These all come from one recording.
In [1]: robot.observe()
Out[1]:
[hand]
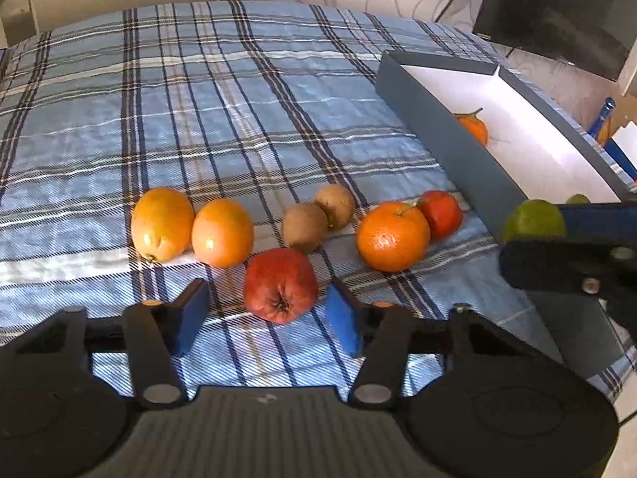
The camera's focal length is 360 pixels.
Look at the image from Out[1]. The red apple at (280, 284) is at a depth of 14.3 cm.
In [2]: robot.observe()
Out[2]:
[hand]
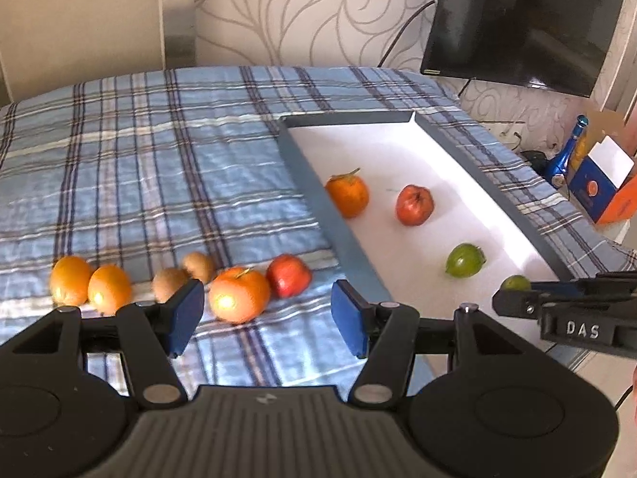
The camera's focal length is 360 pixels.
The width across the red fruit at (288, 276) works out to 2.8 cm.
